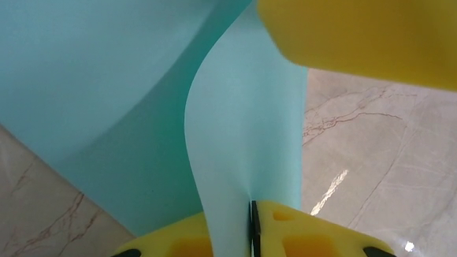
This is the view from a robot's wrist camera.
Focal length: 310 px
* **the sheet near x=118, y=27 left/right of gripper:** left
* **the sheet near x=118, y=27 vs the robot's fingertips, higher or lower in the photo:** higher
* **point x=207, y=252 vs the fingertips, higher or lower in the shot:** lower
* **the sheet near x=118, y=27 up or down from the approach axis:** up
